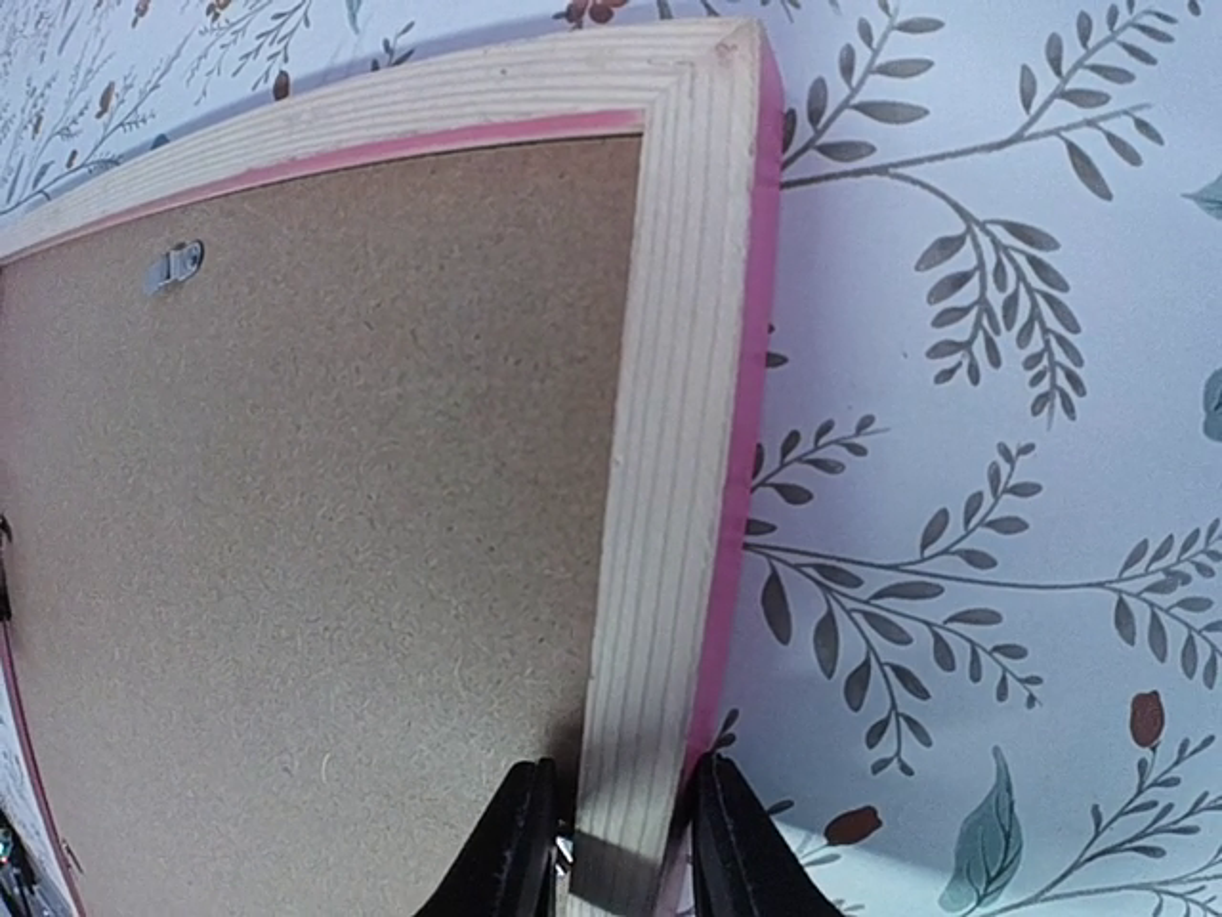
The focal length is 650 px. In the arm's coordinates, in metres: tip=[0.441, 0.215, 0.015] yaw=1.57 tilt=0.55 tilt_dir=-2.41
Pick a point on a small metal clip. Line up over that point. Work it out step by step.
Small metal clip: at (180, 262)
Where the gripper would land: (622, 787)
Error right in the image: about -0.109 m
Error up in the image: about 0.100 m
Image right, in the arm's axes = (cos(yaw), sin(yaw)) = (cos(1.57), sin(1.57)) = (0.001, 1.000)
Image up, in the arm's axes = (-sin(yaw), cos(yaw)) = (-1.000, 0.001)
Move = error right * image right + error up * image up = -0.109 * (0.001, 1.000) + 0.100 * (-1.000, 0.001) = (-0.100, -0.109) m
Goal = tip + move = (0.441, 0.215) + (-0.100, -0.109) = (0.341, 0.106) m
Distance to move = sqrt((-0.100)^2 + (-0.109)^2) = 0.148 m
Lined up before moving (within 0.02 m)? 0.148 >= 0.02, so no
